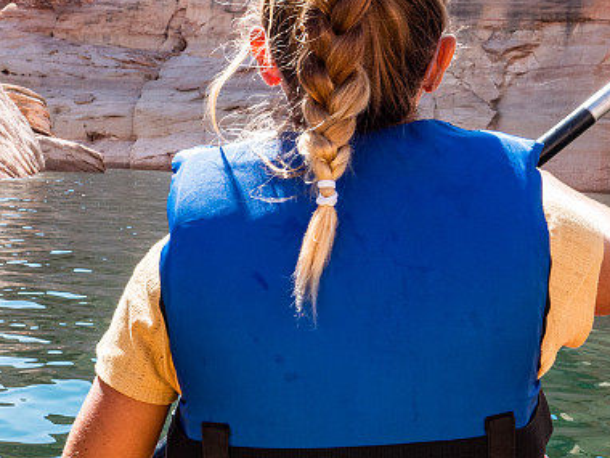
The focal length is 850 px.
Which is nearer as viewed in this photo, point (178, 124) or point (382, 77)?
point (382, 77)

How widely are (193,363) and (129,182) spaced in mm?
21734

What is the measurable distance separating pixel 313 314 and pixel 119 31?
142 ft

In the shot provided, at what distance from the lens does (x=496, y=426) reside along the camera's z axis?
3.73ft

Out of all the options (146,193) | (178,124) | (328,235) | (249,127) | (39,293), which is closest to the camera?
(328,235)

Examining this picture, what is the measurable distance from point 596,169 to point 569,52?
15.8 feet

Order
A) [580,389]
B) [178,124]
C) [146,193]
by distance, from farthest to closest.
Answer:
1. [178,124]
2. [146,193]
3. [580,389]

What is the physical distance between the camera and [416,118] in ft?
4.23

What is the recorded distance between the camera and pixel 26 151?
21.9m

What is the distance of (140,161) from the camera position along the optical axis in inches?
1458

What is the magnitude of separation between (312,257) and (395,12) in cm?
39

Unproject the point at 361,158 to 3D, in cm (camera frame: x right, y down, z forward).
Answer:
(8, -10, 118)

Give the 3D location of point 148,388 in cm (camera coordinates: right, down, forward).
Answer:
(-21, 21, 119)

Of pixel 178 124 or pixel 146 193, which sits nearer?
pixel 146 193

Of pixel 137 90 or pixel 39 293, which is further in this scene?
pixel 137 90

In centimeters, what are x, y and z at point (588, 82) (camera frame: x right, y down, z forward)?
(1032, -533, 2992)

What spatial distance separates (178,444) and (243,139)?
1.51 feet

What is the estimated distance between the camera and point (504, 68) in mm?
31523

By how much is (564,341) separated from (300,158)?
459mm

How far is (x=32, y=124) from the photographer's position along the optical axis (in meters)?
29.0

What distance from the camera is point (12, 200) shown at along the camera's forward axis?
13.1 m

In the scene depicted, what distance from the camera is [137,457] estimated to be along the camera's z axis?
1.23 metres

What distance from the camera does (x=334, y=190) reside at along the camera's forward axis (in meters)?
1.11
